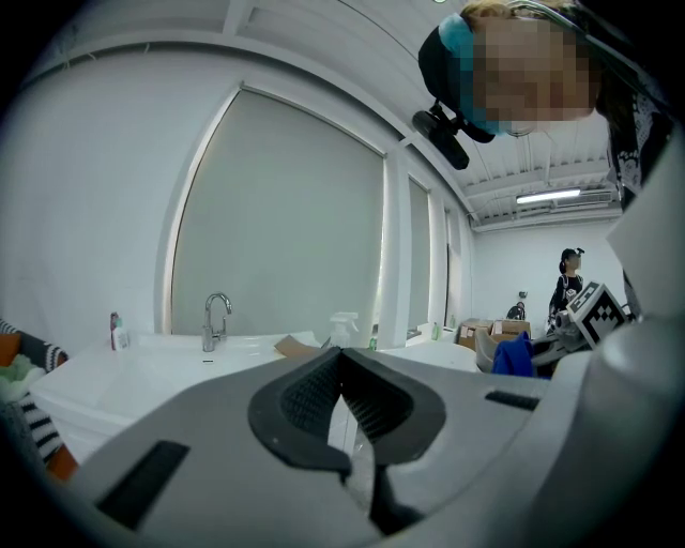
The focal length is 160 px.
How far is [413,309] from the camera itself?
190.2 cm

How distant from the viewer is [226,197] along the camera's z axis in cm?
77.3

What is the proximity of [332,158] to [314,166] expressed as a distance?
0.227 metres

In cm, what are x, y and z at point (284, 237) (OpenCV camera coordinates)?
(-37.8, -22.9, 99.4)

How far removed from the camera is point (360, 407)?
3.15 inches

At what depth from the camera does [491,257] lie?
9.858 feet

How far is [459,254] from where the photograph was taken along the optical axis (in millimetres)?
2673

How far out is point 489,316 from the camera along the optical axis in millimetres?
2846

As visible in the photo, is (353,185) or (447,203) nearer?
(353,185)

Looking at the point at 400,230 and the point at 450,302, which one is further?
the point at 450,302

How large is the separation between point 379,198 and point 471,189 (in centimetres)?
235.8

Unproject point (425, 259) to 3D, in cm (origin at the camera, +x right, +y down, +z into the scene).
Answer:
(115.9, -18.1, 211.6)

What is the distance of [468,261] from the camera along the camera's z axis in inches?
114.79

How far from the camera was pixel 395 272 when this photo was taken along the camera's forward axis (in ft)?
4.864

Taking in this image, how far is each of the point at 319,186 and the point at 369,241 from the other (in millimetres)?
657

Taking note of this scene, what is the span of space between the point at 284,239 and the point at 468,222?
4082 mm

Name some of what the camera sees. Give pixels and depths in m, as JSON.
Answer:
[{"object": "faucet", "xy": [209, 339], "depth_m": 0.543}]

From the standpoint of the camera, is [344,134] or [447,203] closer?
[344,134]
